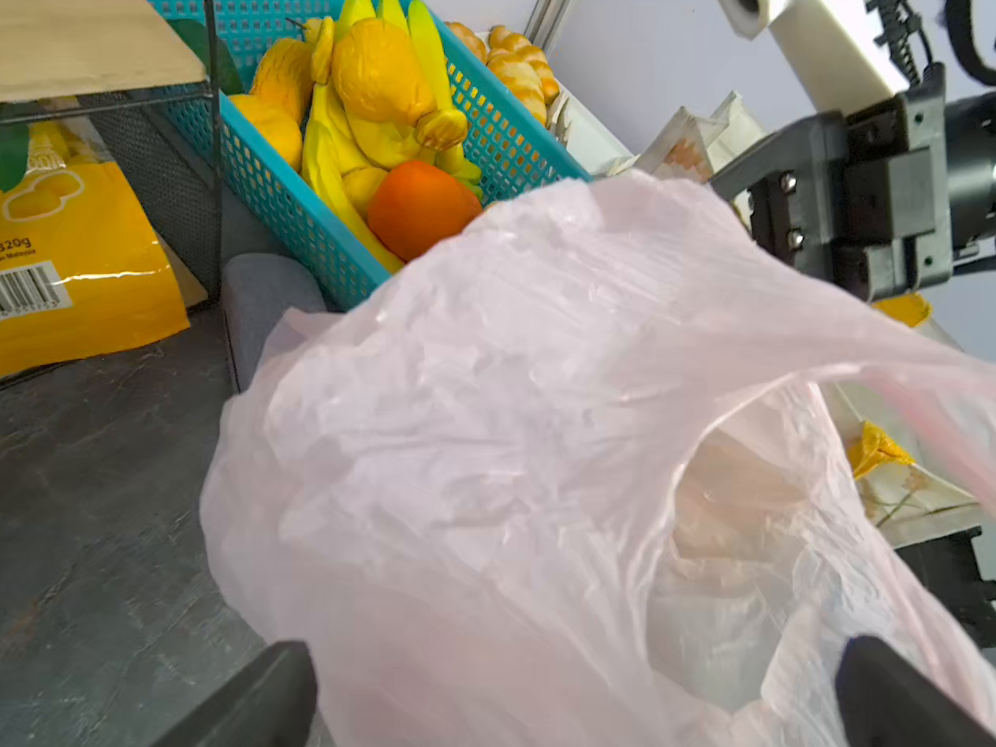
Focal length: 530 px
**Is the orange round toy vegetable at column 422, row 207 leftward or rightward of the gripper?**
left

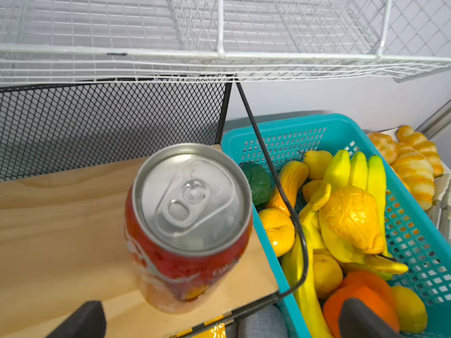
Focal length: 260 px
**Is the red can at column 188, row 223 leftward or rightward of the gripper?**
left

